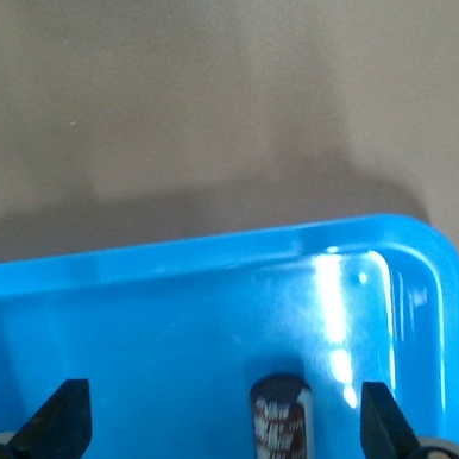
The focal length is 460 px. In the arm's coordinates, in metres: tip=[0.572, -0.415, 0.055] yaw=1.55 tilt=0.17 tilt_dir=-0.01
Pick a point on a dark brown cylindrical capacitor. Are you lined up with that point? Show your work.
Dark brown cylindrical capacitor: at (281, 398)
Spot straight below the gripper: (232, 327)
Offset right in the image ~ 0.022 m
Offset up in the image ~ -0.027 m
Image right, in the arm's axes = (cos(yaw), sin(yaw)) = (cos(1.55), sin(1.55)) = (0.021, 1.000)
Image up, in the arm's axes = (-sin(yaw), cos(yaw)) = (-1.000, 0.021)
Move = offset right * image right + offset up * image up = 0.022 * (0.021, 1.000) + (-0.027) * (-1.000, 0.021) = (0.027, 0.021) m
New position = tip + move = (0.572, -0.415) + (0.027, 0.021) = (0.599, -0.394) m
Distance to move = sqrt(0.027**2 + 0.021**2) = 0.034 m
Lined up (within 0.02 m)? 0.034 >= 0.02, so no
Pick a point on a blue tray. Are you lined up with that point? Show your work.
Blue tray: at (173, 327)
Spot straight below the gripper: (232, 327)
Offset right in the image ~ -0.029 m
Offset up in the image ~ 0.000 m
Image right, in the arm's axes = (cos(yaw), sin(yaw)) = (cos(1.55), sin(1.55)) = (0.021, 1.000)
Image up, in the arm's axes = (-sin(yaw), cos(yaw)) = (-1.000, 0.021)
Move = offset right * image right + offset up * image up = -0.029 * (0.021, 1.000) + 0.000 * (-1.000, 0.021) = (-0.001, -0.029) m
New position = tip + move = (0.572, -0.415) + (-0.001, -0.029) = (0.571, -0.444) m
Distance to move = sqrt((-0.001)**2 + (-0.029)**2) = 0.029 m
Lined up (within 0.02 m)? 0.029 >= 0.02, so no
